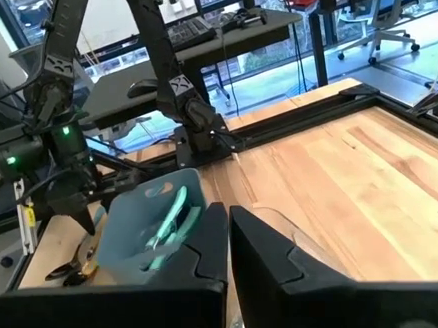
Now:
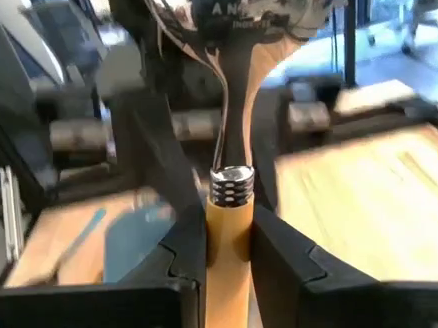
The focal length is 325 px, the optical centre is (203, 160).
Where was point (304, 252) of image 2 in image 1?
on the gripper
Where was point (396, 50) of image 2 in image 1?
[364, 63]
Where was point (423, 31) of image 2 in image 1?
[386, 44]
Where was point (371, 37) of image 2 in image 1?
[340, 54]
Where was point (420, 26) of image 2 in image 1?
[383, 40]
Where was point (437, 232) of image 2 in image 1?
[380, 179]
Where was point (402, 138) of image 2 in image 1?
[354, 119]
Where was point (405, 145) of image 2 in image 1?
[356, 123]
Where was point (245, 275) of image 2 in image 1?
moved
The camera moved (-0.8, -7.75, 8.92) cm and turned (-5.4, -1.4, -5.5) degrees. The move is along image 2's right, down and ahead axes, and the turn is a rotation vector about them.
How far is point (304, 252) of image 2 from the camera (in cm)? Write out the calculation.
Match in image 1: it moves with the camera, so can't triangulate
Depth ≈ 7.1 cm
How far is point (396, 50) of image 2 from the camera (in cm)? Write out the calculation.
Match in image 1: (364, 63)
Lens distortion: small
Without the rotation = (364, 63) rotated by (5.4, 1.4, 5.5) degrees = (390, 44)
Disparity in x = 390 − 396 = -6 px, too small to triangulate
Depth ≈ 293.8 cm
